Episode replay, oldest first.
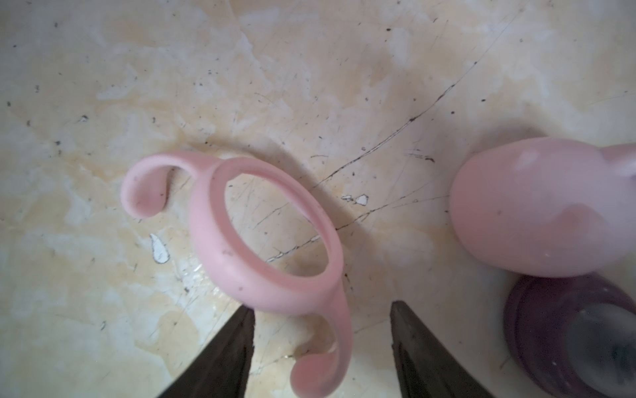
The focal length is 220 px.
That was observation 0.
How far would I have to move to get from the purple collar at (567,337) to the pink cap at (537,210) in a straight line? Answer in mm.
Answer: ~72 mm
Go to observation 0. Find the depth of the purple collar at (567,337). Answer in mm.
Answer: About 112 mm.
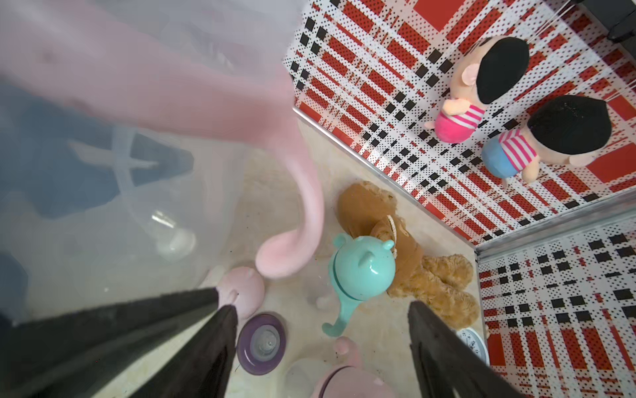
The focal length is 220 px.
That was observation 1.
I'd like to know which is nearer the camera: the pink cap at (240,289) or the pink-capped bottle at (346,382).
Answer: The pink-capped bottle is nearer.
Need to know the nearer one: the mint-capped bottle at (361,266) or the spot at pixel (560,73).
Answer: It looks like the mint-capped bottle at (361,266) is nearer.
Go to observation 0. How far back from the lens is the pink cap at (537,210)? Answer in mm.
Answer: It's 93 mm away.
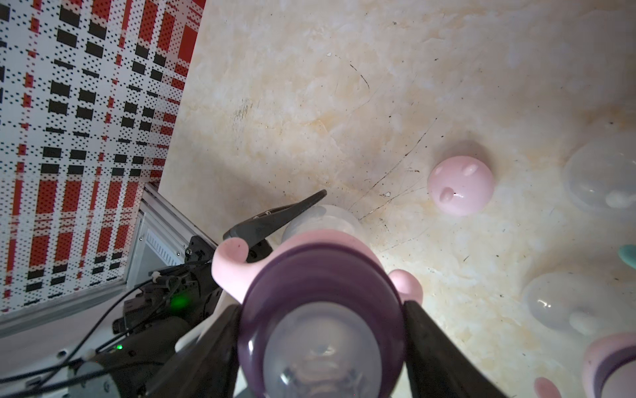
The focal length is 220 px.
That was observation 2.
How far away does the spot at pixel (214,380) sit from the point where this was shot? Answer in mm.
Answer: Somewhere near 75 mm.
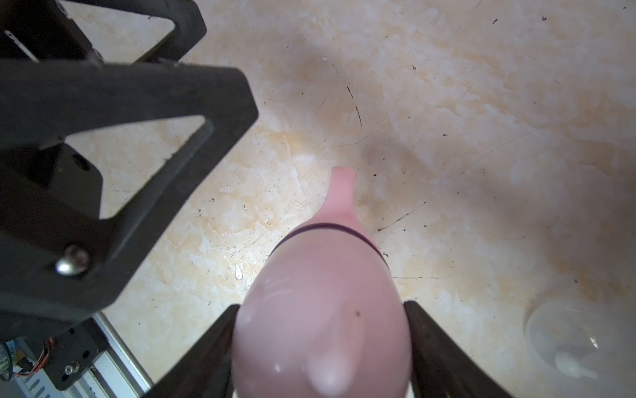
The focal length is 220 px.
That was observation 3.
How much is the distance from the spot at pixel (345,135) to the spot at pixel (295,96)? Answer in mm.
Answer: Estimated: 72 mm.
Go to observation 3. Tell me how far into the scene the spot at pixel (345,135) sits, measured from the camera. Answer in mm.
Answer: It's about 250 mm away.
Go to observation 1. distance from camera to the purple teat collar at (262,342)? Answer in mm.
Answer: Approximately 302 mm.
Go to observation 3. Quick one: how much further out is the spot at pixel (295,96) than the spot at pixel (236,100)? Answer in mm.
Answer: by 187 mm
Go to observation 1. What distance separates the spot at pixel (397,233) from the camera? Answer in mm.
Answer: I'd say 434 mm.
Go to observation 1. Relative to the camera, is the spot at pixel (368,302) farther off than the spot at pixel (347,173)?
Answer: no
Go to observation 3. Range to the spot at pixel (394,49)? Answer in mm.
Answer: It's roughly 249 mm from the lens.
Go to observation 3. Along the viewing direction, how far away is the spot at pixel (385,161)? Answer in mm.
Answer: It's 245 mm away.
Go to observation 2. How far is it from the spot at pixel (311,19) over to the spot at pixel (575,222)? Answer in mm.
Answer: That's roughly 427 mm.
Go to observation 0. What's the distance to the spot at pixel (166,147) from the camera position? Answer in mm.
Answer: Somewhere near 130 mm.
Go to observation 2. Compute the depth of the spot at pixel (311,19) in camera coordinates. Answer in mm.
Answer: About 360 mm.
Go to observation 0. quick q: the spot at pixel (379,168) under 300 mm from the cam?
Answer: yes
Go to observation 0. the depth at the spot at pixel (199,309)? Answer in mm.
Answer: Around 125 mm.
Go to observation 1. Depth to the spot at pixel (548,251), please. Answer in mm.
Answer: About 575 mm from the camera.
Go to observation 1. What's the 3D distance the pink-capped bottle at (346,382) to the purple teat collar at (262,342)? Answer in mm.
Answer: Straight line: 133 mm.
